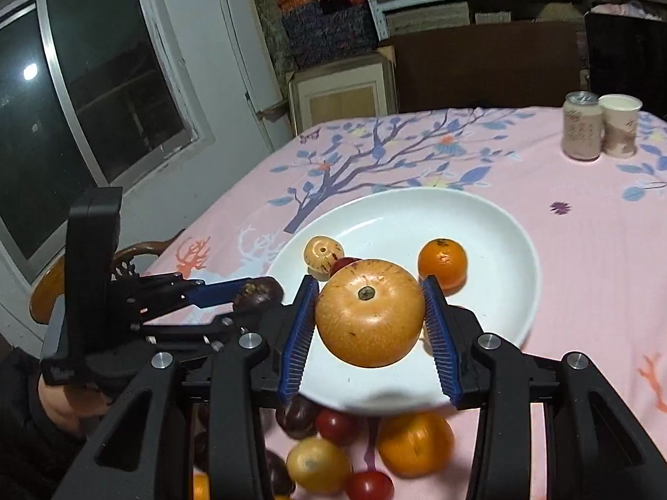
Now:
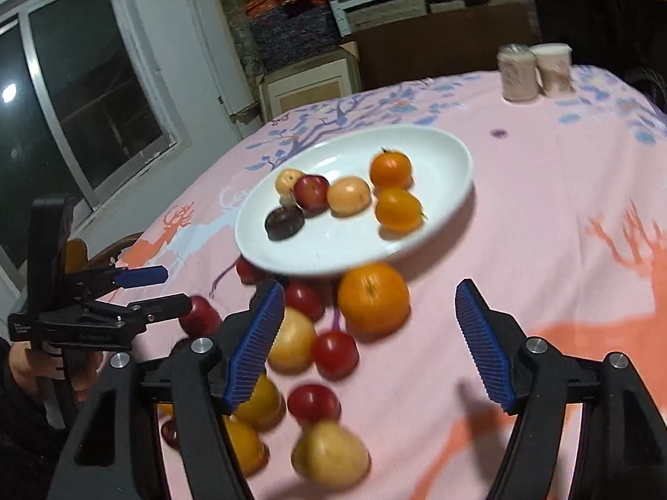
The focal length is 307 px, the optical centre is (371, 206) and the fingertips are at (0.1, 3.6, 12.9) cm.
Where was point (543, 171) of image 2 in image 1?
[607, 274]
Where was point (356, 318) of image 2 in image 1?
[396, 467]
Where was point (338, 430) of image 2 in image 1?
out of view
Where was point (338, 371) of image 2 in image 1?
out of view
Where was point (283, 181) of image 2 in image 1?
[313, 253]
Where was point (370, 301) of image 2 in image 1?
[415, 459]
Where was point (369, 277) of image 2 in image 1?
[416, 435]
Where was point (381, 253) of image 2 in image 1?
[430, 401]
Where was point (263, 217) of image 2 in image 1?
[289, 293]
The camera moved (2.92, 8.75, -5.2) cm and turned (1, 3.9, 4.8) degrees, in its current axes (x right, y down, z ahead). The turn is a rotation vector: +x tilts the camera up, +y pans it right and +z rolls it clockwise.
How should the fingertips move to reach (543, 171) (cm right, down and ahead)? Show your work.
Match in image 1: (607, 274)
Lens distortion: too large to triangulate
Estimated depth ≈ 28.5 cm
Right of the camera ≈ 18.2 cm
Down from the camera ≈ -3.7 cm
From the fingertips = (right, down, depth) − fingertips = (18.2, -3.7, 28.5) − (0.1, 3.6, 12.9) = (18.1, -7.3, 15.6) cm
Between the fingers? no
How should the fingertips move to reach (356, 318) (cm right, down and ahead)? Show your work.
Match in image 1: (396, 467)
Lens distortion: too large to triangulate
Estimated depth ≈ 18.5 cm
Right of the camera ≈ -1.0 cm
Down from the camera ≈ 7.1 cm
From the fingertips = (right, down, depth) − fingertips = (-1.0, 7.1, 18.5) − (0.1, 3.6, 12.9) = (-1.1, 3.5, 5.6) cm
Between the fingers? no
